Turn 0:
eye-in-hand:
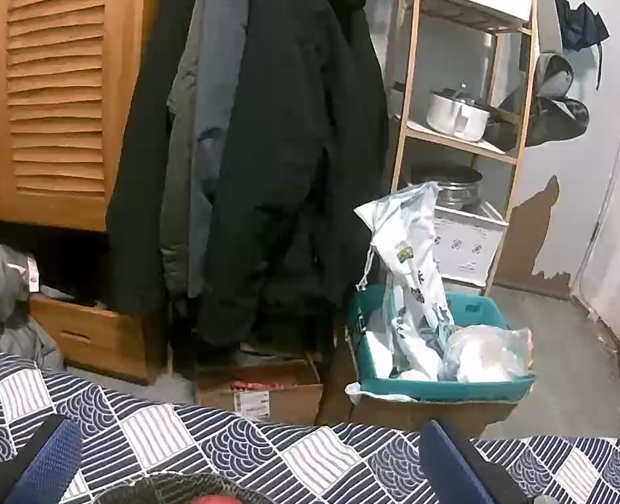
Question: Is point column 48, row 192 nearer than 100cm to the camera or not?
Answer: Yes

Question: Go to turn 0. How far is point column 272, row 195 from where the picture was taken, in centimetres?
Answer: 62.2cm

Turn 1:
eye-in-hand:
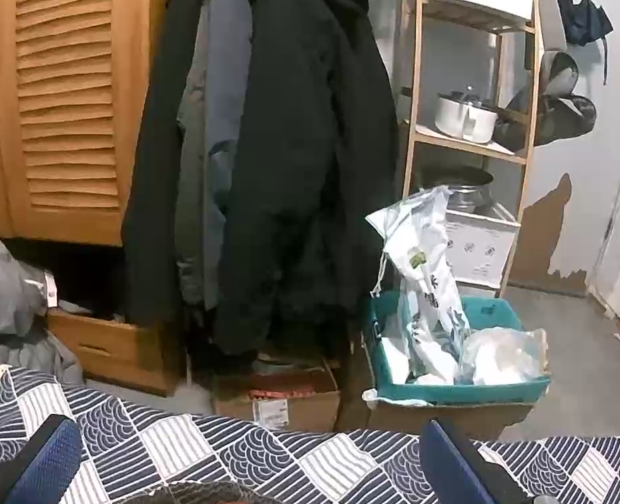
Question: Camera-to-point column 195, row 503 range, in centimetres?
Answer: 37.9cm

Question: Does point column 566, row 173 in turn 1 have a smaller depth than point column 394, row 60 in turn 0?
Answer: No

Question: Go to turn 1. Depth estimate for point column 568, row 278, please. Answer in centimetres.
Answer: 179.7cm

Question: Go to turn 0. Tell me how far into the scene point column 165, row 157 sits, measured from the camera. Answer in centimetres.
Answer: 63.4cm

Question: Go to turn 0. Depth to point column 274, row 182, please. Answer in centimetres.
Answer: 62.2cm

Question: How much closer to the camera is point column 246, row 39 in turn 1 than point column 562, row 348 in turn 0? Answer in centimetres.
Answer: 86.1cm

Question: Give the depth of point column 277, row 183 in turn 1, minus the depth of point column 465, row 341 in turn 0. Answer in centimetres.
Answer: -9.8cm

